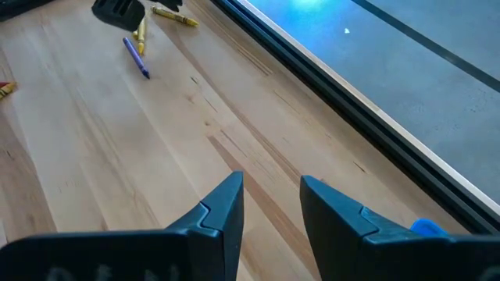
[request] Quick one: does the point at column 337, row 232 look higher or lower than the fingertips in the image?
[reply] Lower.
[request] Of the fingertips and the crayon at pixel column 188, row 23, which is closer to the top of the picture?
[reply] The crayon at pixel column 188, row 23.
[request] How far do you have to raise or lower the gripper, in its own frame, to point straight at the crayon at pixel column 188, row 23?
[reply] Up 88 mm.
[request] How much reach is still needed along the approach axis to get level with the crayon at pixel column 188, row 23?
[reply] Roughly 329 mm.
